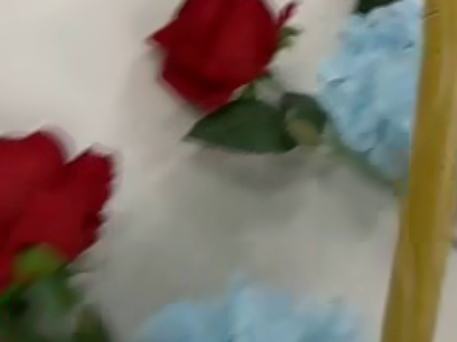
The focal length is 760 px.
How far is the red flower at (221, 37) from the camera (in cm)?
45.0
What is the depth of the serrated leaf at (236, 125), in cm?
45.1
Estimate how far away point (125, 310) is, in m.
0.393
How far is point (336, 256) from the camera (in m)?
0.488
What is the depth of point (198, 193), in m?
0.449
